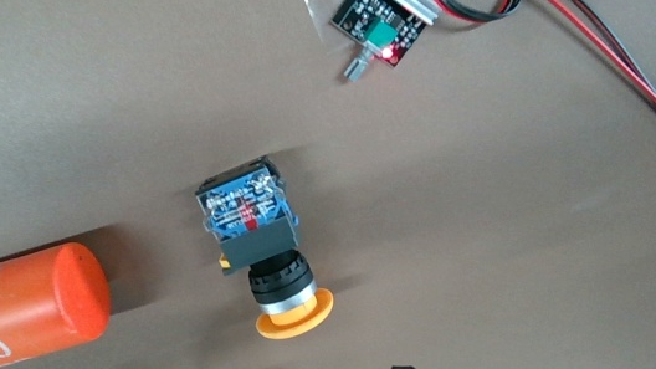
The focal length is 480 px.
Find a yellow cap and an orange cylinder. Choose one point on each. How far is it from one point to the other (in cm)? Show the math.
Yellow cap: pixel (287, 324), depth ≈ 22.0 cm
Orange cylinder: pixel (9, 312), depth ≈ 20.3 cm
Offset across the image ≈ 11.9 cm
Depth offset = 22.0 - 20.3 = 1.7 cm
Total distance = sqrt(offset across the image^2 + depth offset^2) = sqrt(11.9^2 + 1.7^2) = 12.0 cm
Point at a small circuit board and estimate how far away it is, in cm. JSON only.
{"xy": [387, 10], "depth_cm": 20.2}
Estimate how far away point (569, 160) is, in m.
0.228
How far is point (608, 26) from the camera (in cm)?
21.1
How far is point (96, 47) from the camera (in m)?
0.210
